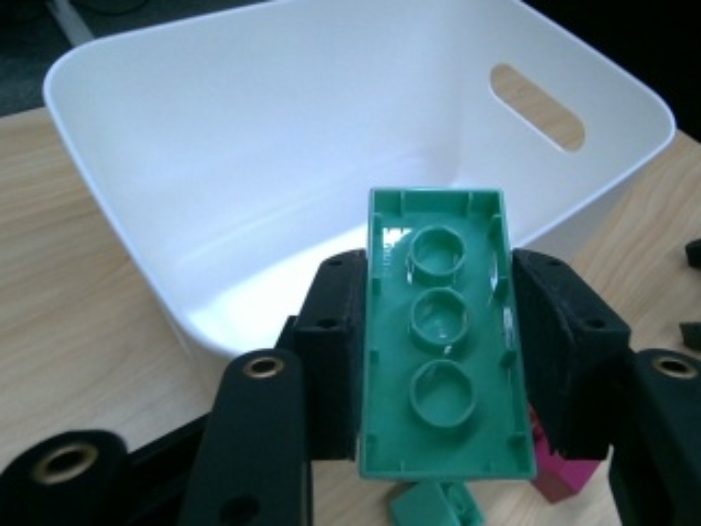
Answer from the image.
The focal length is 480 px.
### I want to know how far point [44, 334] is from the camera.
About 29.1 cm

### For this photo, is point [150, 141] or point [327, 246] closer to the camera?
Point [150, 141]

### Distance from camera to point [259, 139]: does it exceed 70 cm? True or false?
False

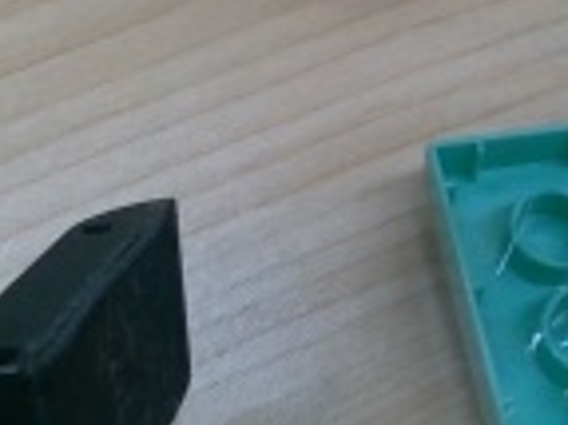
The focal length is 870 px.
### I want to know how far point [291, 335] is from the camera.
About 12.6 cm

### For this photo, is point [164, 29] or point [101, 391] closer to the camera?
Point [101, 391]

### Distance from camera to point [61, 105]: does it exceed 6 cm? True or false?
True

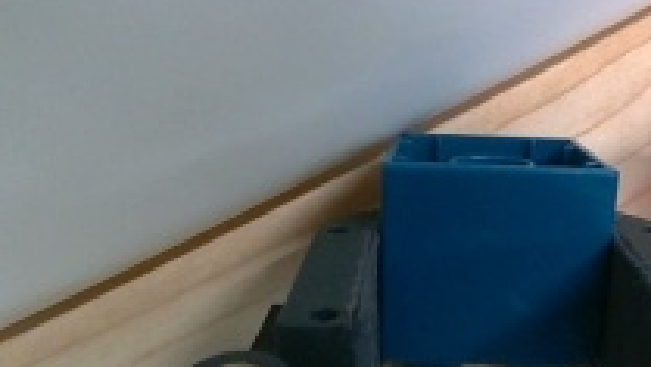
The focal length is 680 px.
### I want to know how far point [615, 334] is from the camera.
About 8.0 cm

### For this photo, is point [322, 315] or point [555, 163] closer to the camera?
Point [322, 315]

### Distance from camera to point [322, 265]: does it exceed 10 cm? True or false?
False

